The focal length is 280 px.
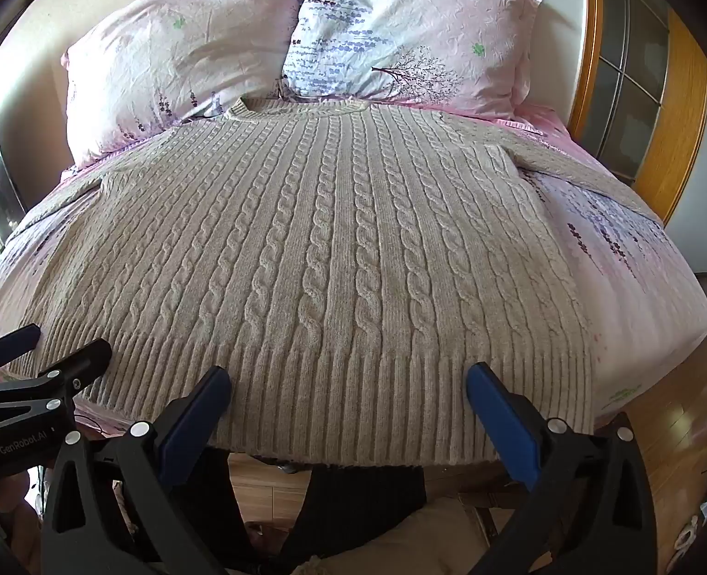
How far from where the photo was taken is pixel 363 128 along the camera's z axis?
0.985 ft

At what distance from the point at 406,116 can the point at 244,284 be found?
0.334 m

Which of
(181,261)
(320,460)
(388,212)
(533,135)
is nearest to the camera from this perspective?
(320,460)

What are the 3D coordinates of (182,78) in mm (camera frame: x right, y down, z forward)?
(-281, -346, 308)

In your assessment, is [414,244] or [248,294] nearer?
[248,294]

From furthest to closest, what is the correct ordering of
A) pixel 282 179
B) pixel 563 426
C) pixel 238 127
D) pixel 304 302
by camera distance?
pixel 238 127 → pixel 282 179 → pixel 304 302 → pixel 563 426

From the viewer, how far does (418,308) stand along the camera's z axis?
0.132m

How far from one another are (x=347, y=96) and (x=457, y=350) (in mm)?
448

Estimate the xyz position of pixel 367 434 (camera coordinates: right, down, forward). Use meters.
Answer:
(0.005, 0.055, 0.096)

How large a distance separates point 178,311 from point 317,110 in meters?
0.383

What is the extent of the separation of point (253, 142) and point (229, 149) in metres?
0.030

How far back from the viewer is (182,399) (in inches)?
3.09

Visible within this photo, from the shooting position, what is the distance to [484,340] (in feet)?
0.391

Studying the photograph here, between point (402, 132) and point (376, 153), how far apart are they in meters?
0.077

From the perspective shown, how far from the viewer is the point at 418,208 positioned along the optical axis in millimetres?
185

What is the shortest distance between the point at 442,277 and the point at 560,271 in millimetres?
85

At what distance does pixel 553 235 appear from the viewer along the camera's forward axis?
0.166m

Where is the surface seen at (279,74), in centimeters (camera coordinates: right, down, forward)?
(-12.3, -36.0, 37.0)

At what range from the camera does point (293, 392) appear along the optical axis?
0.106 metres

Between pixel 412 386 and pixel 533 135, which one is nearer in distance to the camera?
pixel 412 386

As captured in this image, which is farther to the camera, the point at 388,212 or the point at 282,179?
the point at 282,179

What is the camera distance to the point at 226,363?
112mm

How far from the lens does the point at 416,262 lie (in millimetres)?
151
